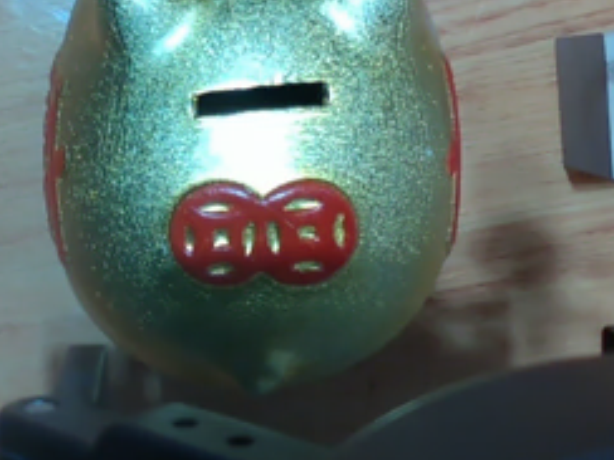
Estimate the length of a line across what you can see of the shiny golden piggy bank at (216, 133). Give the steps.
Real size ≈ 12.0 cm
Edges: (46, 133), (456, 133)
Size in pixels = 456 − 46 = 410 px
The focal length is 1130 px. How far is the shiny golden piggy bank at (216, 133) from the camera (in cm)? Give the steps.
Depth = focal length × real size / size in pixels = 1130 × 12.0 / 410 = 33.1 cm
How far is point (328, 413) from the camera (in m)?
0.43
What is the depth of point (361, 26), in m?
0.31
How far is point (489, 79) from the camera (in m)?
0.43
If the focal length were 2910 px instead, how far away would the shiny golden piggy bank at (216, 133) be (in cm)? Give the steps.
Depth = focal length × real size / size in pixels = 2910 × 12.0 / 410 = 85.2 cm
